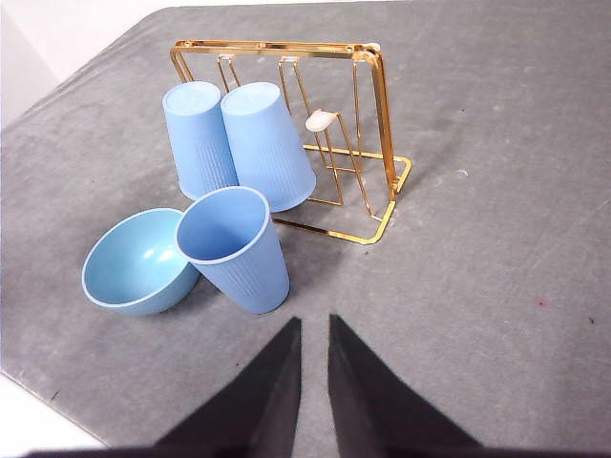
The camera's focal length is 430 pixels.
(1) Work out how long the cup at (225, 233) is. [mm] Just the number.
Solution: 117
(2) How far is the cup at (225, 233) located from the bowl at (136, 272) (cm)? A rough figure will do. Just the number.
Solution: 14
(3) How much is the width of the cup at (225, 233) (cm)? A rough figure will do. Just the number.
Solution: 7
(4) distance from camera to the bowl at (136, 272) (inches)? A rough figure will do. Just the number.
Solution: 18
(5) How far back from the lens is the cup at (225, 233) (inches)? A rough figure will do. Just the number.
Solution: 15
